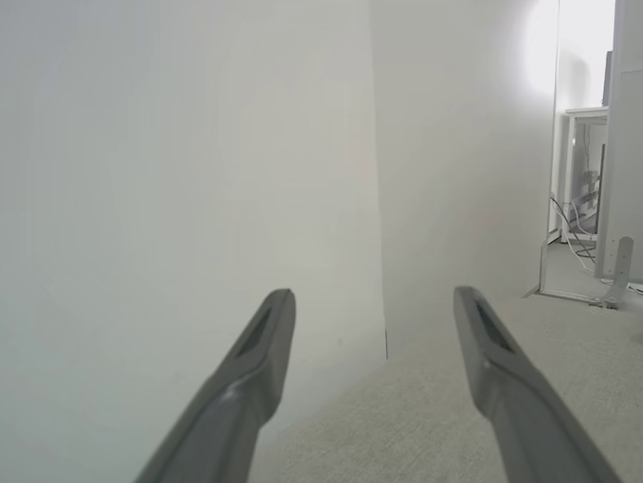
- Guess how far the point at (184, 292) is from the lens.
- 40.6 cm
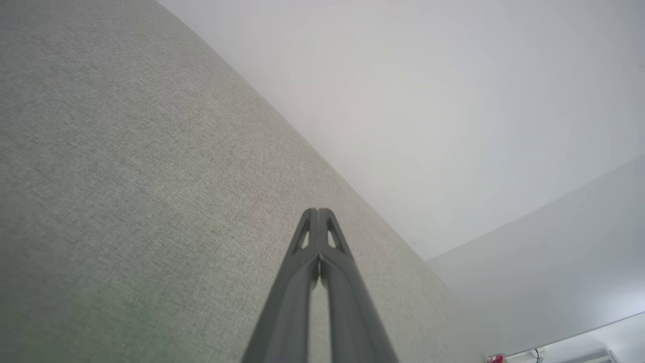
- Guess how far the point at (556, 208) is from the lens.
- 70.0 cm
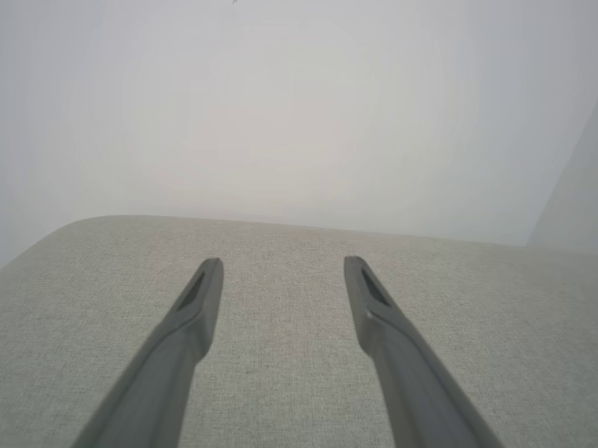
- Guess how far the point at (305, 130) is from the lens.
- 64.5 cm
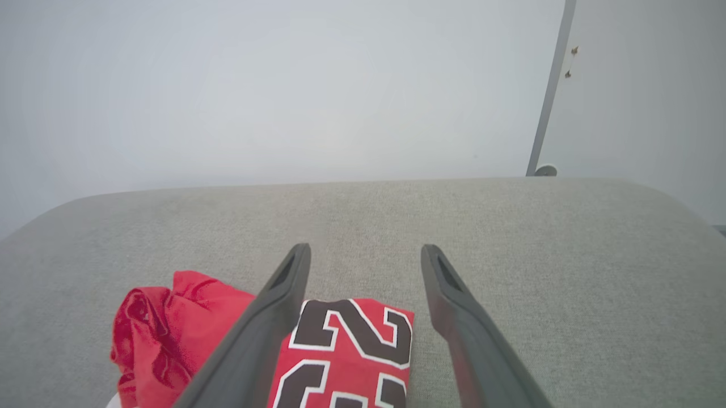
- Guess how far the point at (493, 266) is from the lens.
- 25.6 cm
